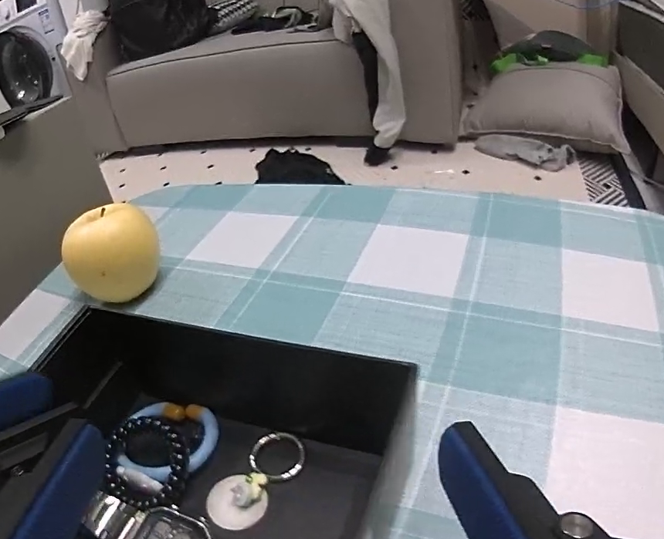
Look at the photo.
> Can you tell if the grey sofa located at (260, 85) is closer to the camera than the checked worktop located at (530, 302)? Return a boolean.
false
> Need to know if the point at (571, 1) is further from the camera than the point at (253, 446). Return a boolean.
true
> How far off is the black tray located at (340, 379) from the checked worktop located at (530, 302)? In inches, please. Answer in a sentence.
The distance of the checked worktop located at (530, 302) from the black tray located at (340, 379) is about 6.4 in.
> Is the distance from the camera to the black tray located at (340, 379) smaller than the distance from the camera to the yellow apple located at (111, 261)? Return a boolean.
true
> The small white disc charm located at (229, 503) and the point at (640, 341): which is further from the camera? Answer in a sentence.
Measured from the camera, the farther of the small white disc charm located at (229, 503) and the point at (640, 341) is the point at (640, 341).
> What's the distance to the point at (387, 12) from the camera position? In inches, please. Answer in a sentence.
The depth at the point at (387, 12) is 41.4 in.
